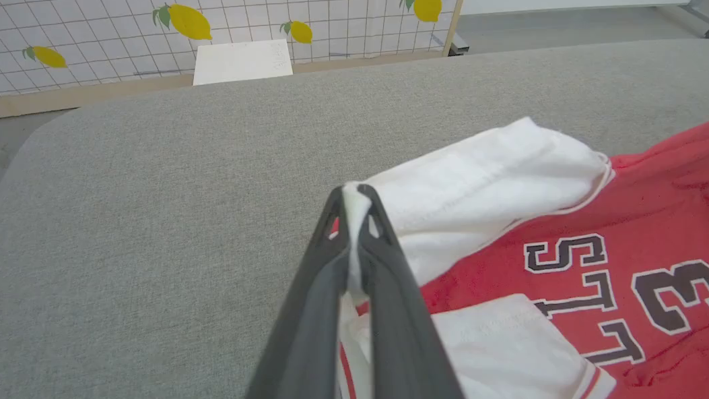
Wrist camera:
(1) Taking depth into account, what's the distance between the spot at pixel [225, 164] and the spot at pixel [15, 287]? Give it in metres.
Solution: About 0.175 metres, straight-line.
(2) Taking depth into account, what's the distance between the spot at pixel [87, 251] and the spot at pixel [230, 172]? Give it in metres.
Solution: About 0.121 metres, straight-line.
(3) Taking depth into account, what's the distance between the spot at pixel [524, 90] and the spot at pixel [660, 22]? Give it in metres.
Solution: About 1.470 metres, straight-line.
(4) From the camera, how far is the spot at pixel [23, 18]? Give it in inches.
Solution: The camera is 24.2 inches from the spot at pixel [23, 18].
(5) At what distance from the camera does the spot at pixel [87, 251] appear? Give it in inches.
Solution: The depth is 9.3 inches.
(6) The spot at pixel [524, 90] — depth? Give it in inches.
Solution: Depth: 14.4 inches.
